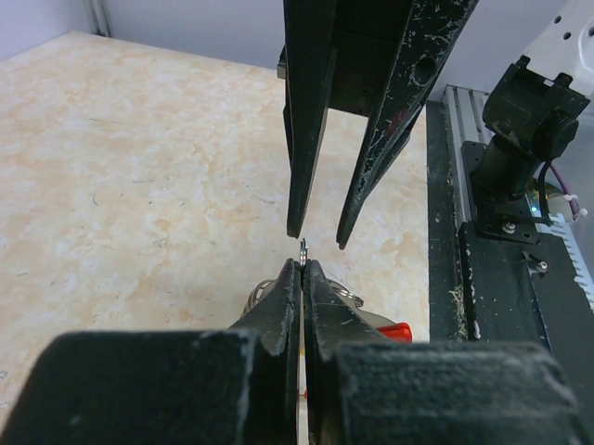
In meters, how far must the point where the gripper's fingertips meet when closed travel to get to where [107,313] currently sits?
0.23

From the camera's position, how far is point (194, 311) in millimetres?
309

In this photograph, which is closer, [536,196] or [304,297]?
[304,297]

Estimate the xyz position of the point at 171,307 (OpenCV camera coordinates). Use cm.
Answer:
(-11.2, 7.2, 30.9)

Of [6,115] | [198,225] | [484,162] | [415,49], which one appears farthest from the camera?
[6,115]

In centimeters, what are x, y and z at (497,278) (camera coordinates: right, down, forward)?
(19.7, 5.6, 36.4)

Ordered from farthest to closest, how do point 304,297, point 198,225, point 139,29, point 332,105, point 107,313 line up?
point 139,29 > point 198,225 > point 107,313 > point 332,105 > point 304,297

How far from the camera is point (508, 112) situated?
0.38m

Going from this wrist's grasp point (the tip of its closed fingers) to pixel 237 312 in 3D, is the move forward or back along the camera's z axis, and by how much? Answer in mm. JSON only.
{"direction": "forward", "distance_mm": 163}

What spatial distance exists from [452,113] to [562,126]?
0.29 metres

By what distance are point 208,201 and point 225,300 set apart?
0.13 m

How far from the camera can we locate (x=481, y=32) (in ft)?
2.05

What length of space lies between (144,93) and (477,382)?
0.64 metres

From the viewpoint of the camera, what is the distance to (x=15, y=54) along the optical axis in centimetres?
61.4

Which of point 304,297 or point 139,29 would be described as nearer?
point 304,297

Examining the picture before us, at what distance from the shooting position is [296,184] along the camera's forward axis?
0.15 meters

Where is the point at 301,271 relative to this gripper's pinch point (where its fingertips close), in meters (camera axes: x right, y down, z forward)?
(-0.001, -0.002, -0.018)

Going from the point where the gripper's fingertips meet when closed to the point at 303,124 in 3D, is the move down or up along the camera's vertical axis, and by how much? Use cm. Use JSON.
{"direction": "up", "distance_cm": 5.8}

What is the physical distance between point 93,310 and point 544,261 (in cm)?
43.8

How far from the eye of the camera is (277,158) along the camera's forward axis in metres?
0.48

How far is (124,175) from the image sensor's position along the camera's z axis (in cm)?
42.2

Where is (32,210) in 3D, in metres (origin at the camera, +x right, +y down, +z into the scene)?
(-0.278, -0.013, 0.370)

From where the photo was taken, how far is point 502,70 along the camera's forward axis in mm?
657

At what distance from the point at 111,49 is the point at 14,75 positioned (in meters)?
0.17

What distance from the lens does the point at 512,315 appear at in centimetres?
33.5

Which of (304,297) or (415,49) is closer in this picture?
(304,297)

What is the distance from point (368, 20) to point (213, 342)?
0.491 feet
